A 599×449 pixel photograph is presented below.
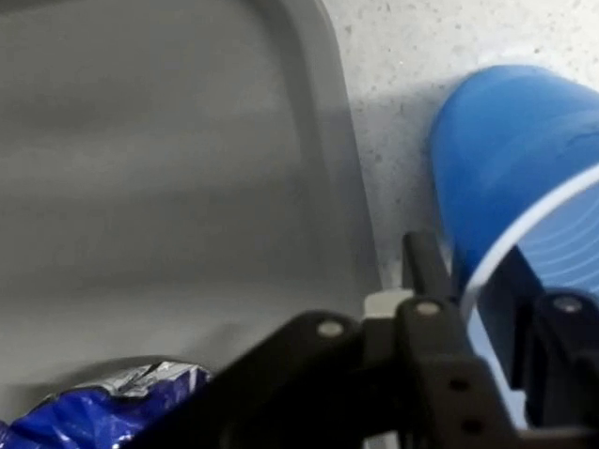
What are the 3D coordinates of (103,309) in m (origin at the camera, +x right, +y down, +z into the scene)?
(-0.080, 0.035, 0.287)

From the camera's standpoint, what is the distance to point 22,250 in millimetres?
274

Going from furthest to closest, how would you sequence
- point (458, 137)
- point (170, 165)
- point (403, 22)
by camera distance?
1. point (170, 165)
2. point (403, 22)
3. point (458, 137)

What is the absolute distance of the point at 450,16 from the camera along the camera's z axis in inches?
9.02

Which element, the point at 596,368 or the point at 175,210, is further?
the point at 175,210

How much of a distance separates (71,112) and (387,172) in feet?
0.381

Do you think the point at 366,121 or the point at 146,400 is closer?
the point at 366,121

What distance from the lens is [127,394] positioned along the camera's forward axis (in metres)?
0.278

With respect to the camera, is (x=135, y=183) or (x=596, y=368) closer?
(x=596, y=368)

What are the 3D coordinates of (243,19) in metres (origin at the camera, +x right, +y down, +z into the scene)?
(-0.019, -0.069, 0.229)

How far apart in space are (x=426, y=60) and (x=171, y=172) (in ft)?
0.333

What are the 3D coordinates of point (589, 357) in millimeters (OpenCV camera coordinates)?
(43, 20, 101)

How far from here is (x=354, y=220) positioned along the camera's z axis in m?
0.255

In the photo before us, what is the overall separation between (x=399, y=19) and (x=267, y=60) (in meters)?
0.047

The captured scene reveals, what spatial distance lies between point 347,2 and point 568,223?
0.107 m

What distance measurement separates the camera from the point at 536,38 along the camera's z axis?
0.232 meters

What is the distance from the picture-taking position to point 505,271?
0.461 ft

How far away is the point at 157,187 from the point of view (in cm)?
26.0

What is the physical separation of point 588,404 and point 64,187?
0.212 m

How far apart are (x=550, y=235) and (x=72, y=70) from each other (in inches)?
6.88

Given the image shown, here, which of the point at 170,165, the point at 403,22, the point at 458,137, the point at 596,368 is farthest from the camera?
the point at 170,165

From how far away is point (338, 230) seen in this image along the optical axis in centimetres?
26.2

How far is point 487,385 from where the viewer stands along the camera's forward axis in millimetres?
94
